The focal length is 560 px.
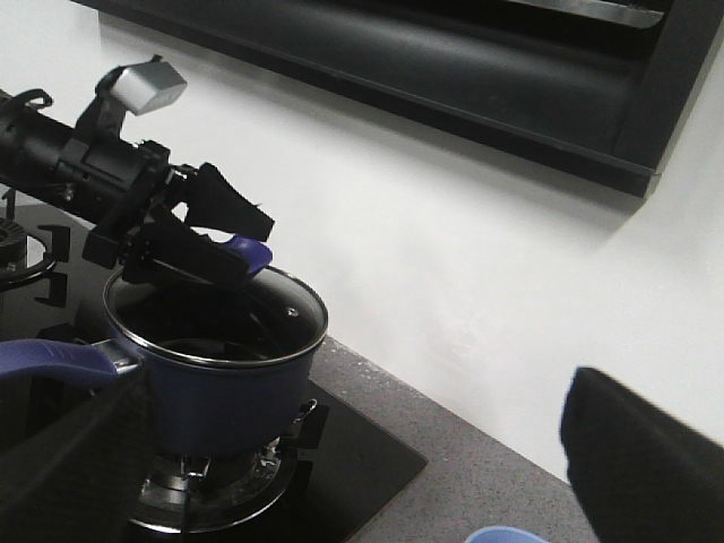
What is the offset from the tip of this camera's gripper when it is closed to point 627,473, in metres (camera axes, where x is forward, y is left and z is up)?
(-0.030, -0.038, -0.001)

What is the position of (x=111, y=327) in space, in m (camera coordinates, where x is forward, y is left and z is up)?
(0.374, 0.165, -0.046)

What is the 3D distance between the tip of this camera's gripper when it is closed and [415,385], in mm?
559

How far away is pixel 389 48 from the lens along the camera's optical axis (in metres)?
0.560

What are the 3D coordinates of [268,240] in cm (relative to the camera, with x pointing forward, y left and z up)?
(75.6, 12.2, 2.4)

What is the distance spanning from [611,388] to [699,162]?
43.8 cm

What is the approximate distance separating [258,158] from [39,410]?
0.397m

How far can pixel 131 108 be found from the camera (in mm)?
357

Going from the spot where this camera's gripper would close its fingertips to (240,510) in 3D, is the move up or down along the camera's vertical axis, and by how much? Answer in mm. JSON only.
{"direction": "down", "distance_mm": 160}

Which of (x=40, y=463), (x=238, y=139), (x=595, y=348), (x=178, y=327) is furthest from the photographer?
(x=238, y=139)

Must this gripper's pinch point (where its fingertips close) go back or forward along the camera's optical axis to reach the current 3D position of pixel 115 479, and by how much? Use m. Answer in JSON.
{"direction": "back", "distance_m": 0.028}

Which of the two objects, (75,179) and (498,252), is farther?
(498,252)

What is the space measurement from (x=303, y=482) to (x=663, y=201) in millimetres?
388

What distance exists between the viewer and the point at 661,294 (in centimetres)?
48.9

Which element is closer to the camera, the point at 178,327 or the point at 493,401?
the point at 178,327

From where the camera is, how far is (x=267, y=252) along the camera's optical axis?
16.74 inches

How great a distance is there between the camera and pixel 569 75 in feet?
1.545

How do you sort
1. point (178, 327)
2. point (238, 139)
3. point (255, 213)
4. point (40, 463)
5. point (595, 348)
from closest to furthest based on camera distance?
point (40, 463) → point (178, 327) → point (255, 213) → point (595, 348) → point (238, 139)

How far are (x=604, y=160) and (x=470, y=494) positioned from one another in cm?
32.3

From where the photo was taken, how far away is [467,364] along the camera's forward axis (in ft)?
2.011

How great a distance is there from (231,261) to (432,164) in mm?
293

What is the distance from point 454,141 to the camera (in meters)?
0.578

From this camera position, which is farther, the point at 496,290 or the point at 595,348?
the point at 496,290

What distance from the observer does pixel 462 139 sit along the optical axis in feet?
1.879

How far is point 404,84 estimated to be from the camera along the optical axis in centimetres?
55.3

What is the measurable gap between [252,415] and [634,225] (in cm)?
35.9

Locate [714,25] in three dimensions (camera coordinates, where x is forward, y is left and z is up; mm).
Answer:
(372, -236, 155)
